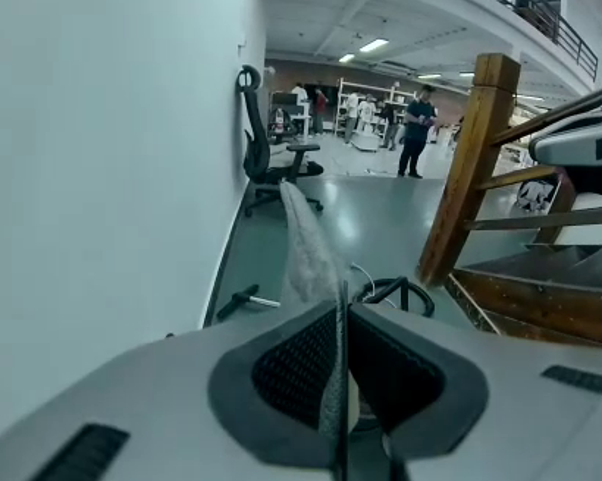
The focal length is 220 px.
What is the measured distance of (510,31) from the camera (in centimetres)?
133.7

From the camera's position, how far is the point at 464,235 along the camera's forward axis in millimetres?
991

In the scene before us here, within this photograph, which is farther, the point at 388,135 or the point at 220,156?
the point at 388,135

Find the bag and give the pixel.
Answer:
[306,252]

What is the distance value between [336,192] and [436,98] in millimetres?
4021

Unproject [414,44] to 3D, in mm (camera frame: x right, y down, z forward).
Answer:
(2092, -3745, 2858)

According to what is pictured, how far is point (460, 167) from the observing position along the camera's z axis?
2.764 feet

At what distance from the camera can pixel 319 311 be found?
0.096 metres

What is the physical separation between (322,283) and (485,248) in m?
2.127

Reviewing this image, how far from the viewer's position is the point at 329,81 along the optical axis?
13.506 ft

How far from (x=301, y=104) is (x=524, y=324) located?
5.130 m

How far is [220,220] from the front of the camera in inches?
51.05

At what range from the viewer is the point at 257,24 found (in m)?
1.617

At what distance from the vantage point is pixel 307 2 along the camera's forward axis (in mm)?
2269

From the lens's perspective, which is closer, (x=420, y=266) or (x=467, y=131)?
(x=467, y=131)

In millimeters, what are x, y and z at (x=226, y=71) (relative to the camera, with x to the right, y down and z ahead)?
(-464, -936, 1032)

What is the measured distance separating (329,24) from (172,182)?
14.687 feet

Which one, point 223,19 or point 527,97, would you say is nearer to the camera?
point 223,19
